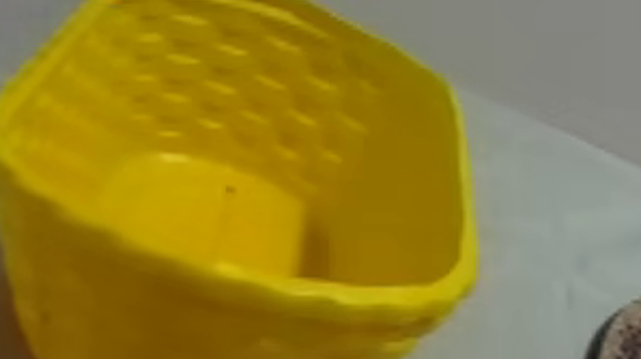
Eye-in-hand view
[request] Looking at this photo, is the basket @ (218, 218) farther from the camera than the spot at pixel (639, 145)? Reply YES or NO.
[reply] NO
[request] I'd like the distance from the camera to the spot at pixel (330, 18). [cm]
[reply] roughly 44.6 centimeters
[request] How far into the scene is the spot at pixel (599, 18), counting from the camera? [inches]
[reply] roughly 26.8 inches
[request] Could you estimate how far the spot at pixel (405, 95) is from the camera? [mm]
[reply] roughly 439 millimeters
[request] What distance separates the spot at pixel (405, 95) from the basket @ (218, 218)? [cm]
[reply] roughly 12.1 centimeters
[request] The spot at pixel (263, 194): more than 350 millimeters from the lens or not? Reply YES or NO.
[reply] YES
